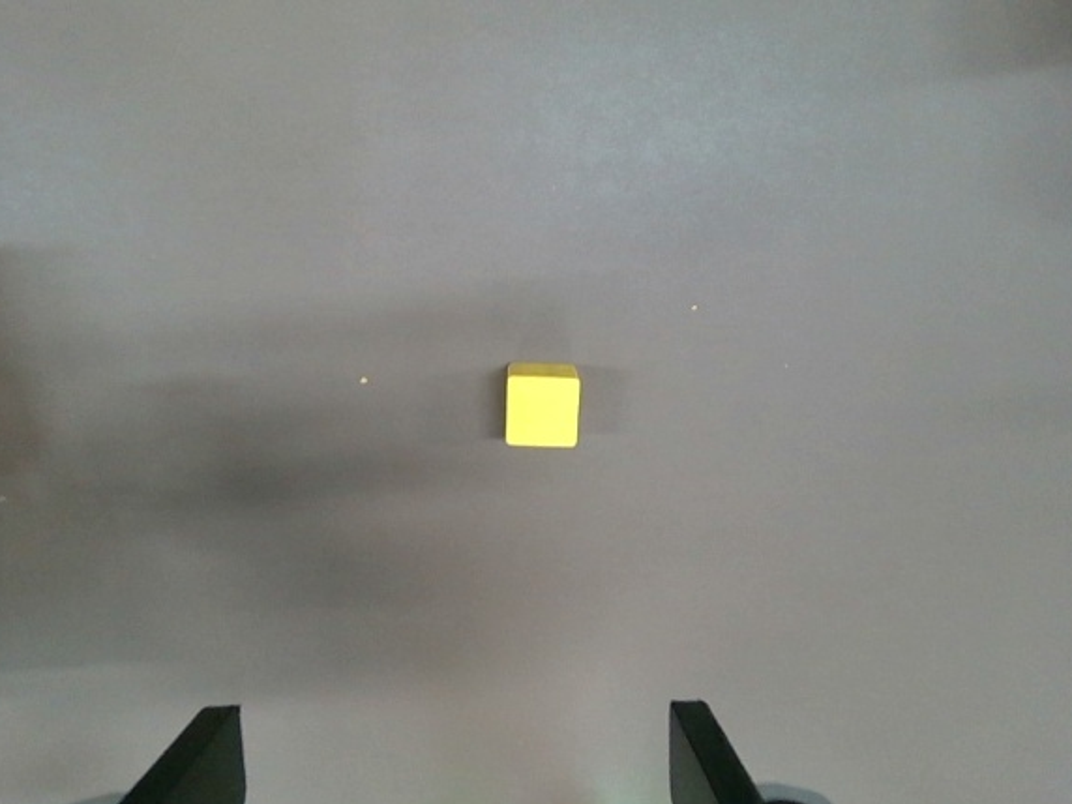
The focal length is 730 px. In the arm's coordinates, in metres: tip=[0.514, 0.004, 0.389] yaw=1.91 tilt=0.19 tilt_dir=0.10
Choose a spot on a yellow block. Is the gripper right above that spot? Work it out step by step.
Yellow block: at (542, 405)
Where the gripper would land: (507, 387)
Gap right in the image ≈ 0.024 m
Gap up in the image ≈ -0.013 m
Image right, in the arm's axes = (cos(yaw), sin(yaw)) = (cos(1.91), sin(1.91)) = (-0.333, 0.943)
Image up, in the arm's axes = (-sin(yaw), cos(yaw)) = (-0.943, -0.333)
Move = gap right × image right + gap up × image up = 0.024 × (-0.333, 0.943) + (-0.013) × (-0.943, -0.333) = (0.004, 0.027) m
Target = tip + move = (0.514, 0.004) + (0.004, 0.027) = (0.518, 0.031) m
Distance to move = √(0.004² + 0.027²) = 0.027 m
Lined up (within 0.02 m)? 0.027 ≥ 0.02, so no
